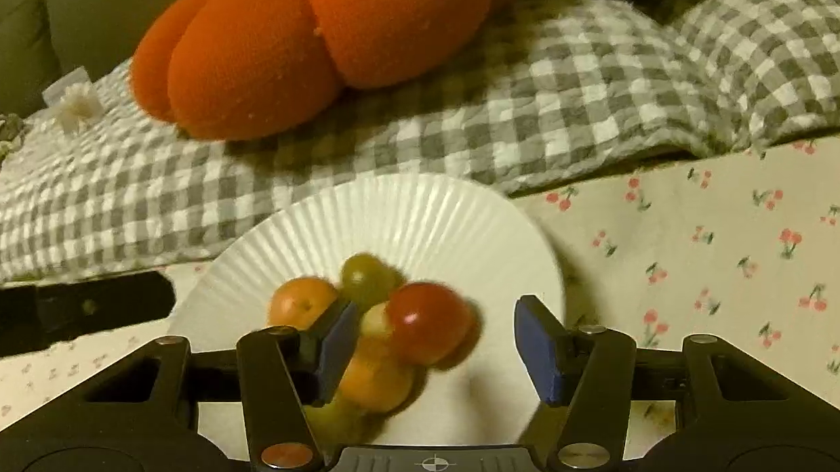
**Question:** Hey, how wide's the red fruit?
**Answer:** The real width of the red fruit is roughly 4 cm.

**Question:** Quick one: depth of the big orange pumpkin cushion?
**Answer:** The camera sees the big orange pumpkin cushion at a depth of 30 cm.

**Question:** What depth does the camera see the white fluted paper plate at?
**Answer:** The white fluted paper plate is at a depth of 28 cm.

